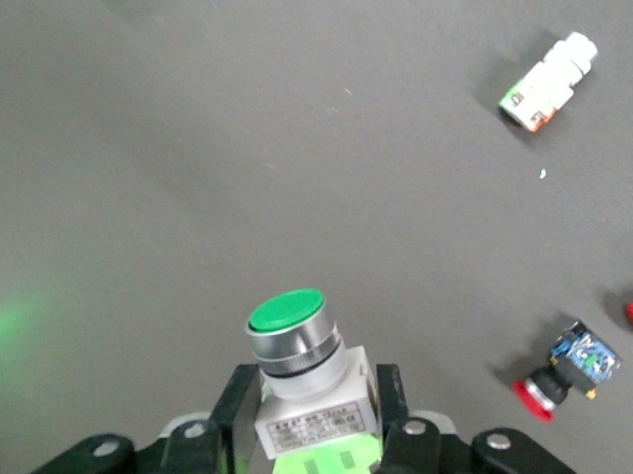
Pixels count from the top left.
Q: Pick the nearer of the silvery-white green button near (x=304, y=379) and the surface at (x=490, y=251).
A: The silvery-white green button near (x=304, y=379), it seems.
